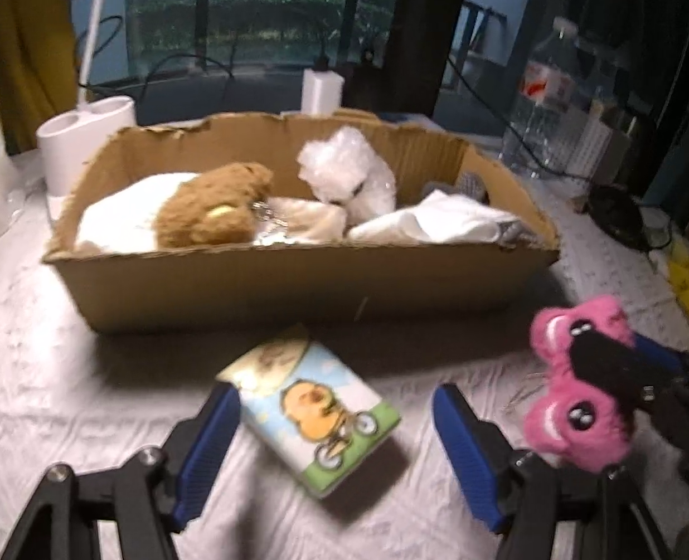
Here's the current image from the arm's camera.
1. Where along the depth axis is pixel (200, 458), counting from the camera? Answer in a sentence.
The depth is 7.6 centimetres.
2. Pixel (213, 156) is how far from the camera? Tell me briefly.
21.1 centimetres or so.
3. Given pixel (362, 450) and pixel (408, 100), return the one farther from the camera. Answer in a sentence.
Pixel (408, 100) sits farther back.
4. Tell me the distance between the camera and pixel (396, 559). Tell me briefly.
Roughly 10.4 centimetres from the viewpoint.
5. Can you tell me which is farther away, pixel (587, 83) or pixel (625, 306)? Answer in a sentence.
That's pixel (587, 83).
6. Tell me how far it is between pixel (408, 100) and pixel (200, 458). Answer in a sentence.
They're about 50.4 centimetres apart.
